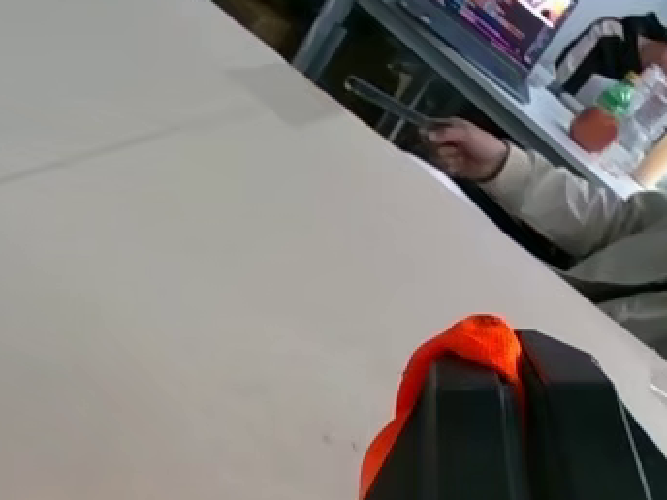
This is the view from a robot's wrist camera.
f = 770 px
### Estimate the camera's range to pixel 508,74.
150.4 cm

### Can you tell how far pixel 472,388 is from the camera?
7.5 cm

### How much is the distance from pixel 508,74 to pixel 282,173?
116.4 cm

